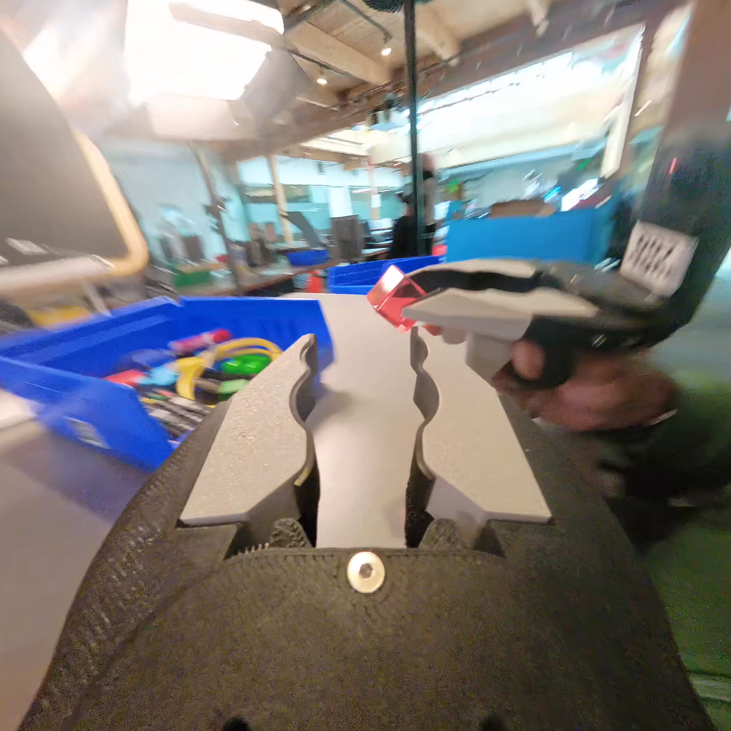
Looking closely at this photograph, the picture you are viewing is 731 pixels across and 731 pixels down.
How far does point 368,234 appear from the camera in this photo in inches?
171.93

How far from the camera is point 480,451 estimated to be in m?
0.08

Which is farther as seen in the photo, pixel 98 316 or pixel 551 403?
pixel 98 316

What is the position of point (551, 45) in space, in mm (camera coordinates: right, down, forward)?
(2596, -4470, 4289)

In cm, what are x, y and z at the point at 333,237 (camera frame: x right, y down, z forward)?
(-23.5, -93.3, 224.0)

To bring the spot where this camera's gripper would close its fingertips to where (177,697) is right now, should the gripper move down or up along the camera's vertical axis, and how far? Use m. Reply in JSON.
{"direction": "down", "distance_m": 0.059}

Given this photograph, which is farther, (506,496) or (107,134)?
(107,134)

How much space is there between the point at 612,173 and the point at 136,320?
6.02 metres

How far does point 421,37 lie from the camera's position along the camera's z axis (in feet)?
13.45

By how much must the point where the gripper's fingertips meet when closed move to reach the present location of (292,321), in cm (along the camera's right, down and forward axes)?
(-8.9, -3.7, 22.1)

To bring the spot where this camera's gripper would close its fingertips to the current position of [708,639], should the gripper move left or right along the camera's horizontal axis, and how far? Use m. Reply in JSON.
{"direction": "right", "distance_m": 0.151}

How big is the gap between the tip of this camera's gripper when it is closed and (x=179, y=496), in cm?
10.5

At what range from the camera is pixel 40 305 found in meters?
1.45

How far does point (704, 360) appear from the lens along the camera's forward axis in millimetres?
1814

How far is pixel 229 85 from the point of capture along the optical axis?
0.64 metres

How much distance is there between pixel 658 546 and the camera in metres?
0.17

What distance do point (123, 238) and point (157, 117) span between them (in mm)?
303

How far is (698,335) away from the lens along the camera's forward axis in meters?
2.20

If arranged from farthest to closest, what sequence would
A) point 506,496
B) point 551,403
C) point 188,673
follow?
point 551,403 → point 506,496 → point 188,673

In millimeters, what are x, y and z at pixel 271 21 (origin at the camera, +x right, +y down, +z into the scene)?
(-150, -545, 487)

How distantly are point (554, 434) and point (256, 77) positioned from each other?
2.695 feet

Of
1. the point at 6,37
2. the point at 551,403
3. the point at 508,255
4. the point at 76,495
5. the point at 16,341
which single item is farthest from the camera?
the point at 508,255

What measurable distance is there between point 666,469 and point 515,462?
231 millimetres

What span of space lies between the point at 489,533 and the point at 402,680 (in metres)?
0.03

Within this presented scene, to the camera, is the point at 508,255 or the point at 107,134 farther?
the point at 107,134

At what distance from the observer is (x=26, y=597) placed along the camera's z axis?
0.18 m

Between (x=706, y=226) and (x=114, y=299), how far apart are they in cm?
242.1
